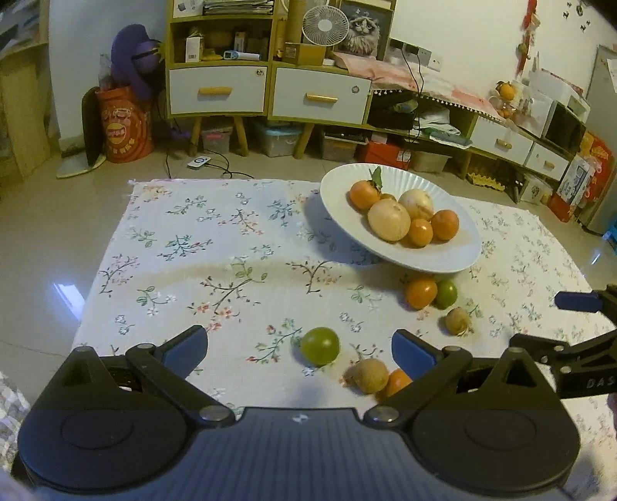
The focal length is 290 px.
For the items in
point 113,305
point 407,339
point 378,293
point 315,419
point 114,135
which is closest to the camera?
point 315,419

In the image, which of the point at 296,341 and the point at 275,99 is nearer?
the point at 296,341

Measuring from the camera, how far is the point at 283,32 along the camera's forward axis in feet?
2.773

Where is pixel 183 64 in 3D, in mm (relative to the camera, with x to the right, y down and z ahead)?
(-416, -713, 783)

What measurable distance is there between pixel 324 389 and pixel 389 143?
46.78 inches

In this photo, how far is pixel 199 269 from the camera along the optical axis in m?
0.258

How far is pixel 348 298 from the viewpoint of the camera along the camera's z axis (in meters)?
0.271

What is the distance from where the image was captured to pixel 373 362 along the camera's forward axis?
0.203 metres

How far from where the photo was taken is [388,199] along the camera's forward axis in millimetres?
319

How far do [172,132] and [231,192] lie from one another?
2.911 feet

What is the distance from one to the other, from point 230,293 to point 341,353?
11.0 cm

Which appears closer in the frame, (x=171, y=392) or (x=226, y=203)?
(x=171, y=392)

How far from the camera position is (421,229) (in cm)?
31.0

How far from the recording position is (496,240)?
1.218ft

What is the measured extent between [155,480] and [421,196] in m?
0.364

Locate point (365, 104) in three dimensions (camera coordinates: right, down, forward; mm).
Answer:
(258, -624, 979)

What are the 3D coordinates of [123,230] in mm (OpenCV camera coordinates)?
(-206, -39, 288)

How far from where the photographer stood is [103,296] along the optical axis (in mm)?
223

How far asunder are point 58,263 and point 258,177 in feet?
2.504

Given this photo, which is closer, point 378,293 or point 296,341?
point 296,341

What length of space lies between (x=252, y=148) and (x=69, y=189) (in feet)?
2.725

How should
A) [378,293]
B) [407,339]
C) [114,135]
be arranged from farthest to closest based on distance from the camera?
1. [114,135]
2. [378,293]
3. [407,339]

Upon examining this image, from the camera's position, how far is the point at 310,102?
3.157ft
